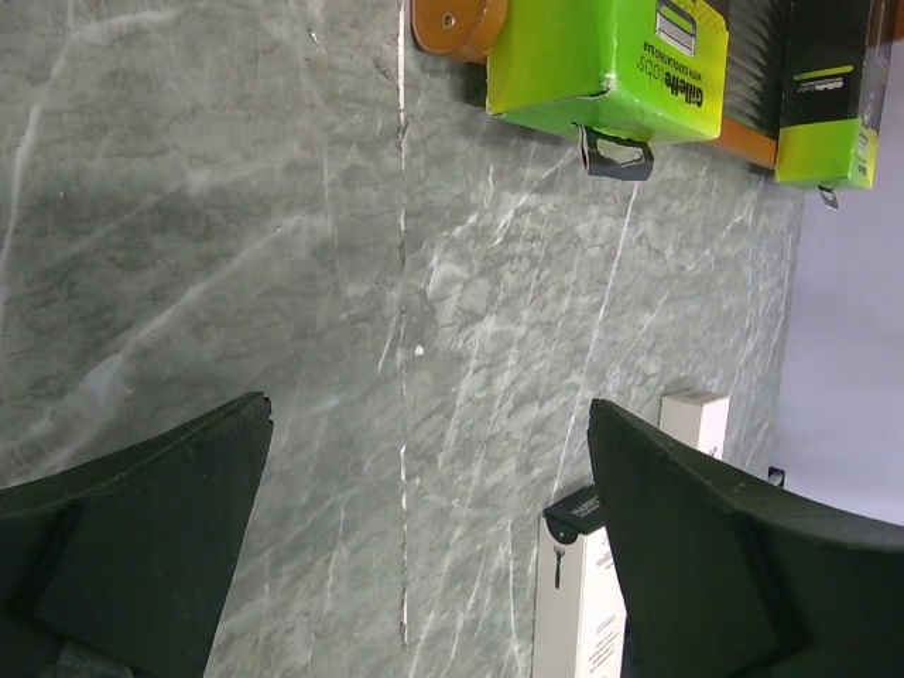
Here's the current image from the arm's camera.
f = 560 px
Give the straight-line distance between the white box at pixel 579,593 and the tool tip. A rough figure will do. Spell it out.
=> twenty-three centimetres
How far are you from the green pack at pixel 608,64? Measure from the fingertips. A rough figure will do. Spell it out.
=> thirteen centimetres
